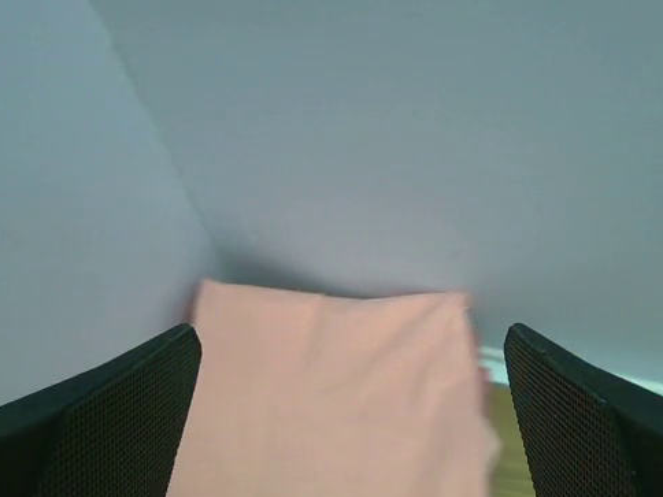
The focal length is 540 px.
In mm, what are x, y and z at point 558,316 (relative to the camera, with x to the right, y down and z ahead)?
(182, 55, 416)

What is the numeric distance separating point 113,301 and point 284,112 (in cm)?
17.2

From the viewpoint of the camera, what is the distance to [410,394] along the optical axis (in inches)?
16.15

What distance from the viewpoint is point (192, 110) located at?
1.151 ft

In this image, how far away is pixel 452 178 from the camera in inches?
12.88

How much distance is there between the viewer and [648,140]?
260mm

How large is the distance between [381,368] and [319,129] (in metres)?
0.203

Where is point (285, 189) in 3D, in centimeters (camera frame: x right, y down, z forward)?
(-3.2, -4.2, 38.9)

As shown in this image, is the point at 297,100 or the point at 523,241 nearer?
the point at 297,100

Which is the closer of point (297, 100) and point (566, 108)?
point (566, 108)

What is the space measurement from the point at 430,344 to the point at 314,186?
6.37 inches

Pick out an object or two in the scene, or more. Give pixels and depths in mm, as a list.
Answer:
- top salmon shirt [328,441]: 398 mm

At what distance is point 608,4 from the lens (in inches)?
8.43

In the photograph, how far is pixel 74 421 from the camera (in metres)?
0.090

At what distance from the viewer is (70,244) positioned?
0.323 m

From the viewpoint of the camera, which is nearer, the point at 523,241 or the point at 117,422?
the point at 117,422

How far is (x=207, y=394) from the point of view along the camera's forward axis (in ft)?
1.423

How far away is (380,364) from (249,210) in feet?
0.529
